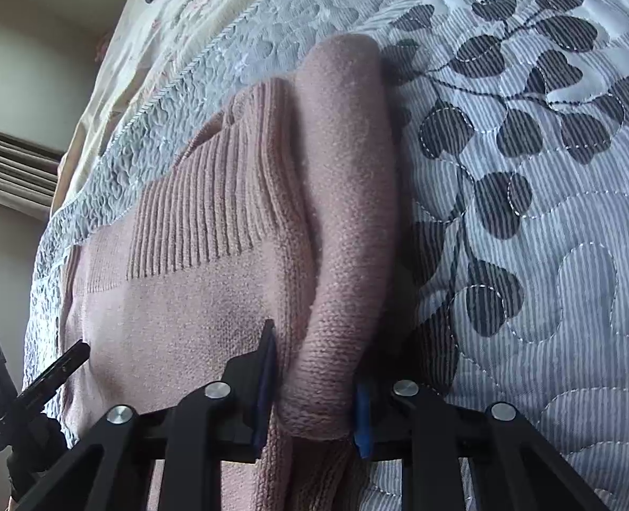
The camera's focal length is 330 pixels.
Query: Let me know the depth of the point at <295, 487>. (Unit: cm)
Result: approximately 9.7 cm
Query: Given the point at <560, 145> and the point at <458, 154>, return the one closer to the camera.
Result: the point at <560, 145>
Query: How far is the point at <467, 189> from me, looking through this camera? (Unit: cm)
Result: approximately 9.2 cm
Query: What's the range from the camera to the point at <329, 462>? (Unit: cm)
Result: approximately 9.8 cm
Query: Compute the depth of the point at <527, 315> in camera coordinates. (Unit: cm)
Result: approximately 7.1 cm
